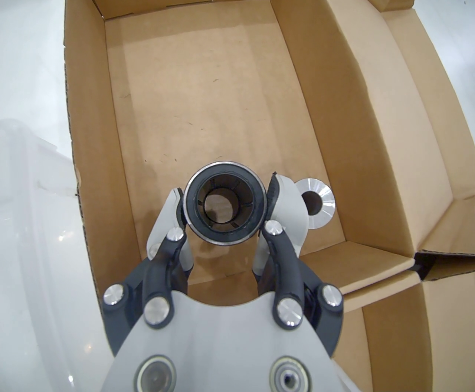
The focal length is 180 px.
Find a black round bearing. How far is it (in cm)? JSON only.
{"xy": [225, 200], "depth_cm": 17.6}
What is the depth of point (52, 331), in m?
0.153
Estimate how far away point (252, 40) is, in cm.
19.9
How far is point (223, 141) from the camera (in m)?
0.183
